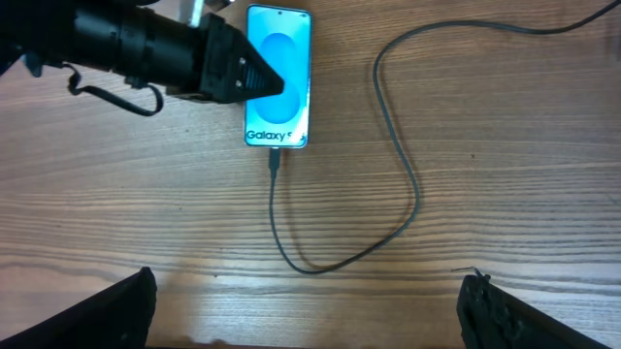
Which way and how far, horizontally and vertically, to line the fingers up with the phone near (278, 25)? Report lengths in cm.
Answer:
left by 3.2 / up by 7.6
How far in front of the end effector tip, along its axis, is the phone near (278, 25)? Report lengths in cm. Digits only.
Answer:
29.7
